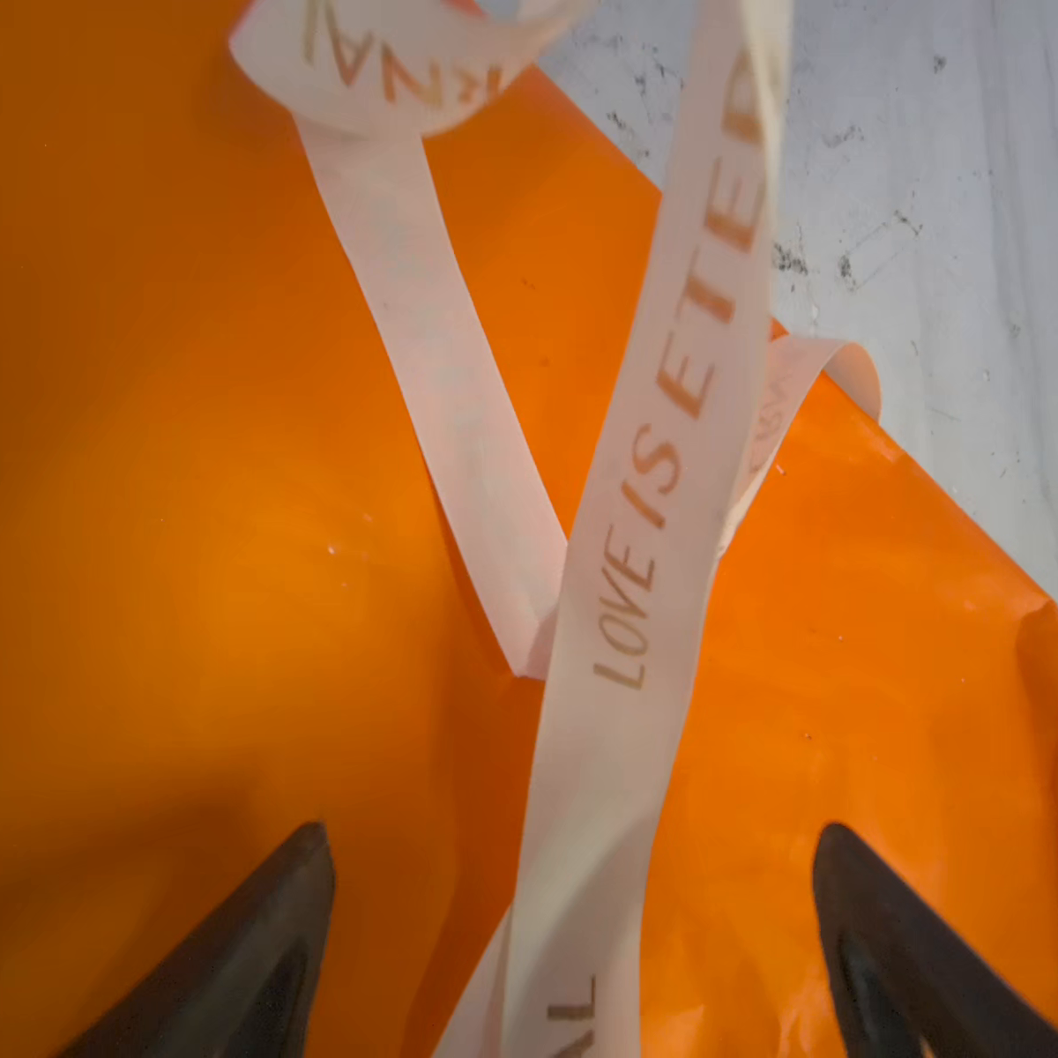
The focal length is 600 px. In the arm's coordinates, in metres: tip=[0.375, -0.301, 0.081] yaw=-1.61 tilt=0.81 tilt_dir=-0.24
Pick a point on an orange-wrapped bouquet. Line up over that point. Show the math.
Orange-wrapped bouquet: pixel (68, 550)
Where the gripper would land: (543, 835)
Error right in the picture ≈ -0.085 m
Error up in the picture ≈ 0.047 m
Picture right, in the arm's axes = (cos(yaw), sin(yaw)) = (cos(-1.61), sin(-1.61)) = (-0.039, -0.999)
Picture up, in the arm's axes = (-sin(yaw), cos(yaw)) = (0.999, -0.039)
Move = error right × picture right + error up × picture up = -0.085 × (-0.039, -0.999) + 0.047 × (0.999, -0.039) = (0.050, 0.083) m
Target = tip + move = (0.375, -0.301) + (0.050, 0.083) = (0.425, -0.218) m
Length of the move = √(0.050² + 0.083²) = 0.097 m
Lined up before moving (within 0.02 m)? 0.097 ≥ 0.02, so no
